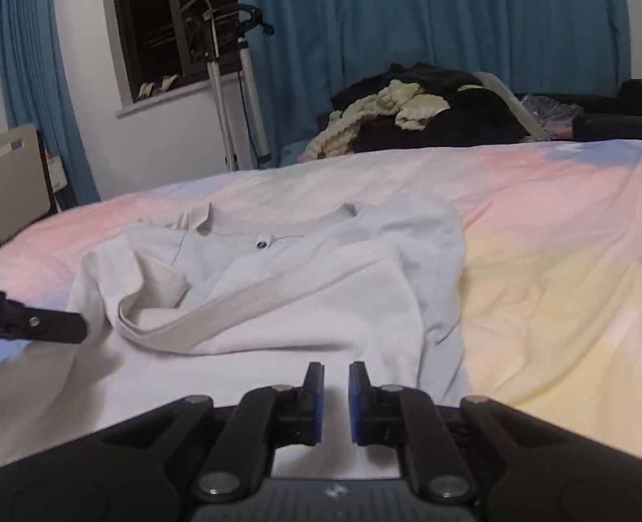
From the viewpoint, the point at [558, 36] is farther than the point at [122, 359] by approximately 102.4cm.
Comparing the point at [544, 225] with the point at [117, 225], the object at greater depth is the point at [117, 225].
Of the point at [555, 48] and the point at [507, 205], the one sitting further away is the point at [555, 48].
Seen from the camera, the point at [614, 421] lies at a depth of 14.6cm.
